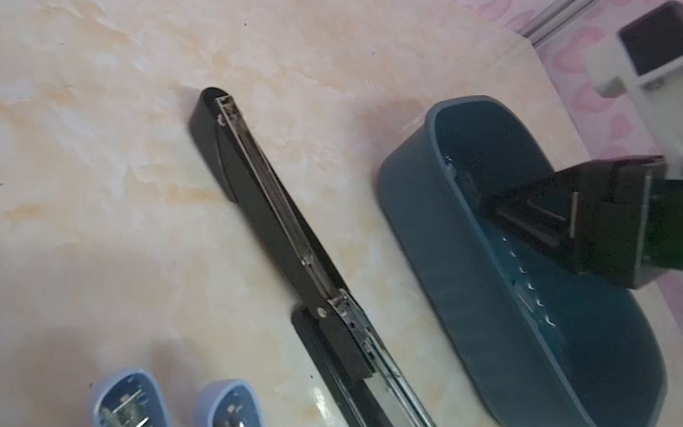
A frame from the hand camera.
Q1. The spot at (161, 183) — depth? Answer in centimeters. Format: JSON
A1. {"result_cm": 22.3}

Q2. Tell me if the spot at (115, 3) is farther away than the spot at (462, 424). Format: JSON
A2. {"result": false}

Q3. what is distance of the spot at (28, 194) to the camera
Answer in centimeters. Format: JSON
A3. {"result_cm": 16.9}

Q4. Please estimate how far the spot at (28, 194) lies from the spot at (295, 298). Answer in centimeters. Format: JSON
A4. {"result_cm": 16.1}

